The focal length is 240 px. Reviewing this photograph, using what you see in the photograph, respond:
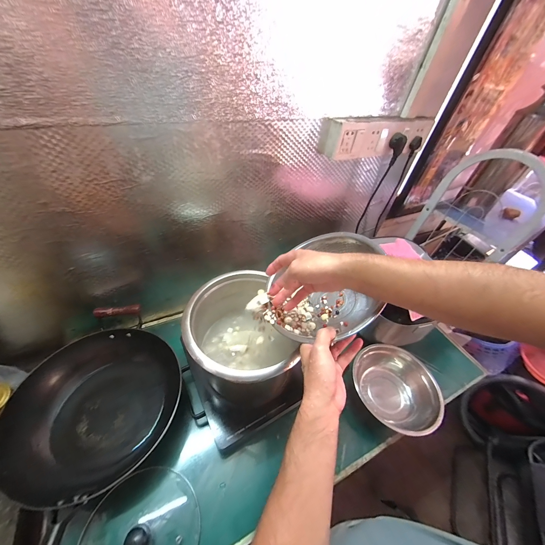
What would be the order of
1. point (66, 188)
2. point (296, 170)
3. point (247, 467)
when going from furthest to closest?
point (296, 170) > point (247, 467) > point (66, 188)

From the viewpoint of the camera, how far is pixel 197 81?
42.7cm

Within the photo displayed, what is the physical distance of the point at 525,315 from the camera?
0.229m

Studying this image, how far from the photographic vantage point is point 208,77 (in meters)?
0.431

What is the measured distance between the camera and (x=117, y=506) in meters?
0.553

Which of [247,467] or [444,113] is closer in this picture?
[247,467]

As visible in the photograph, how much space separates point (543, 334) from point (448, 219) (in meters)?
0.836

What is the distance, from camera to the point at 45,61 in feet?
1.111

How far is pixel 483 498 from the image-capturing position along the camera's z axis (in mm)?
1273

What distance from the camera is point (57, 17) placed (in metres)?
0.319

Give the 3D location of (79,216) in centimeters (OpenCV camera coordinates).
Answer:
(-41.2, -12.0, 50.8)

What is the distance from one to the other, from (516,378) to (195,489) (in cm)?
171.6

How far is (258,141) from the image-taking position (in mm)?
554

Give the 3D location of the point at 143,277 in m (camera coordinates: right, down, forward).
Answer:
(-0.396, 0.017, 0.727)

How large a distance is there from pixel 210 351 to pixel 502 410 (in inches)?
71.03

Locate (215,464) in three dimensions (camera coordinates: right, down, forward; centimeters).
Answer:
(-13.1, 43.9, 54.4)

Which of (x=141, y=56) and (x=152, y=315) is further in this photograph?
(x=152, y=315)

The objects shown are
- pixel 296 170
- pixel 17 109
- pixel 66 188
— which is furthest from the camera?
pixel 296 170

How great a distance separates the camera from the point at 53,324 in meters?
0.733

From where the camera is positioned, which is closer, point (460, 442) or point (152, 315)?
point (152, 315)

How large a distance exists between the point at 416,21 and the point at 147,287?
0.958 meters

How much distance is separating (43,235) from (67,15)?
37.7 centimetres

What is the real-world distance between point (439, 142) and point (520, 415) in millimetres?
1567
